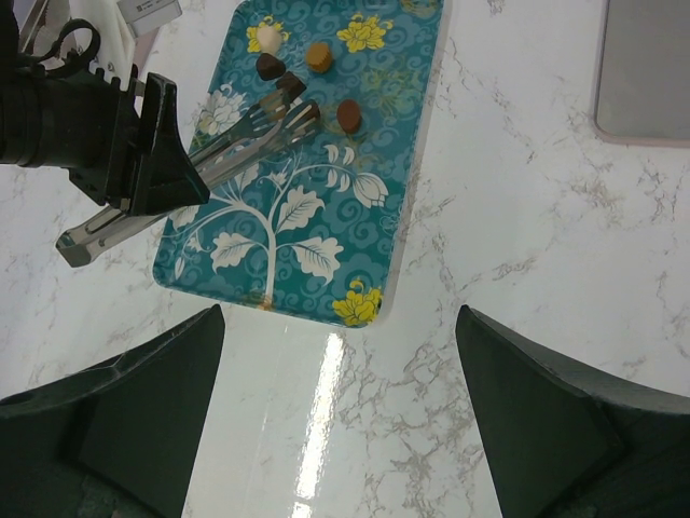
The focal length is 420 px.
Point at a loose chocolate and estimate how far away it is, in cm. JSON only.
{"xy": [347, 113], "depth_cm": 43.5}
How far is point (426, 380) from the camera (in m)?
0.368
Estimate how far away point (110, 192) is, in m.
0.289
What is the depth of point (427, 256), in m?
0.395
